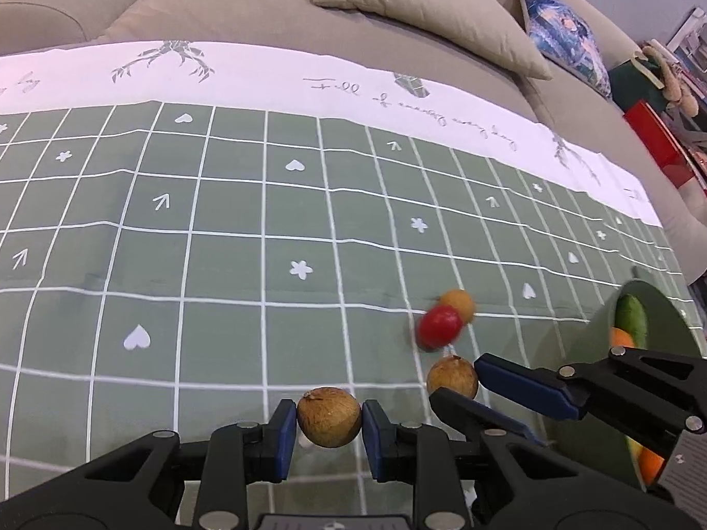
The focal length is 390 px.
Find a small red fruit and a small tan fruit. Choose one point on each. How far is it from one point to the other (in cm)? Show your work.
Small red fruit: at (441, 324), depth ≈ 22.4 cm
Small tan fruit: at (327, 412), depth ≈ 14.1 cm
Offset across the image ≈ 7.4 cm
Depth offset = 22.4 - 14.1 = 8.3 cm
Distance = √(offset across the image² + depth offset²) = √(7.4² + 8.3²) = 11.1 cm
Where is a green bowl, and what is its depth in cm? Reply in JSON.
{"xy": [590, 442], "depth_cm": 18.7}
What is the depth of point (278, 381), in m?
0.204
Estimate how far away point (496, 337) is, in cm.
26.1
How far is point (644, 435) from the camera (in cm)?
10.3
